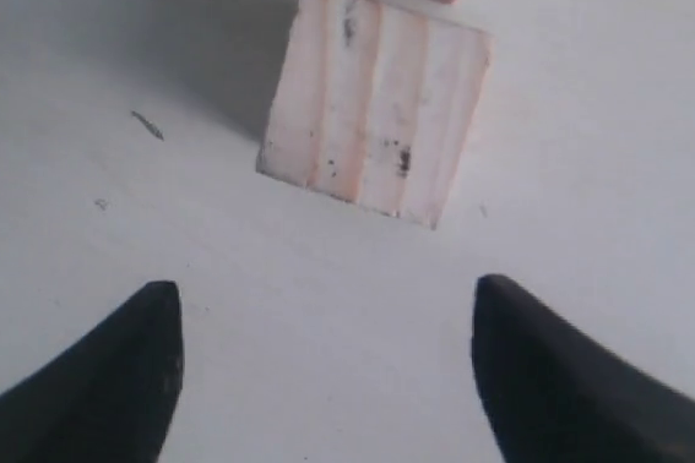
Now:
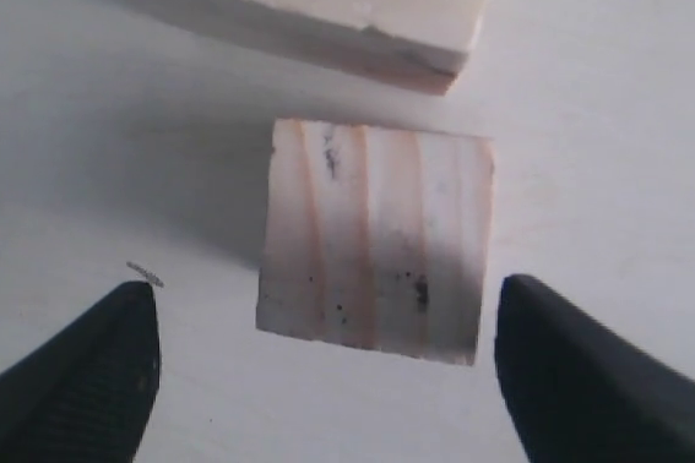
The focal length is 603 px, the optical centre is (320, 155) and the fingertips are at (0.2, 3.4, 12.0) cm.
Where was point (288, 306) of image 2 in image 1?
[287, 155]
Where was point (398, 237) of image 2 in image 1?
[394, 109]
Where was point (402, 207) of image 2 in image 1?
[403, 83]
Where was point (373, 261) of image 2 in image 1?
[368, 126]
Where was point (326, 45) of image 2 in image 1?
out of view
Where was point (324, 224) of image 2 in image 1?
[331, 86]
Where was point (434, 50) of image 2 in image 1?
out of view
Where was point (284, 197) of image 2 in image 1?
[301, 56]
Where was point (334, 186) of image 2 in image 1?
[346, 54]
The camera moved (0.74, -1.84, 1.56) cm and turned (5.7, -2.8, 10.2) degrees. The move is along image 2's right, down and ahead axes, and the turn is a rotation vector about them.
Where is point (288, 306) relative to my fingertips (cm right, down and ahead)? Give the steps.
Match in image 1: (287, 155)
Lens distortion: small
Corrected for the turn = (287, 155) rotated by (-5.7, 2.8, -10.2) degrees = (322, 218)
Shift in y = 218 − 306 = -88 px
Pixels from centre = 218 − 155 = 63 px
Depth = (focal length × move down − pixels from centre × move ahead) / shift = (603 × (-1.84) − 63 × 1.56) / (-88) = (-1109.52 − 98.28) / (-88) = -1207.8 / (-88) = 13.7 cm
Right of the camera = (x − centre x) × depth / focal length = (288 − 320) × 13.7 / 603 = -0.7 cm
Down from the camera = (y − centre y) × depth / focal length = (306 − 155) × 13.7 / 603 = 3.4 cm
From the fingertips = (right, down, depth) − fingertips = (-0.7, 3.4, 13.7) − (0.2, 3.4, 12.0) = (-0.9, 0.0, 1.7) cm
Would closing now pinch that exact spot? no
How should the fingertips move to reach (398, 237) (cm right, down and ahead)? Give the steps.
Match in image 1: (394, 109)
Lens distortion: small
Corrected for the turn = (394, 109) rotated by (-5.7, 2.8, -10.2) degrees = (420, 154)
Shift in y = 154 − 237 = -83 px
Pixels from centre = 154 − 155 = -1 px
Depth = (focal length × move down − pixels from centre × move ahead) / shift = (603 × (-1.84) − (-1) × 1.56) / (-83) = (-1109.52 − (-1.56)) / (-83) = -1107.96 / (-83) = 13.3 cm
Right of the camera = (x − centre x) × depth / focal length = (398 − 320) × 13.3 / 603 = 1.7 cm
Down from the camera = (y − centre y) × depth / focal length = (237 − 155) × 13.3 / 603 = 1.8 cm
From the fingertips = (right, down, depth) − fingertips = (1.7, 1.8, 13.3) − (0.2, 3.4, 12.0) = (1.5, -1.6, 1.3) cm
Would closing now pinch that exact spot? no
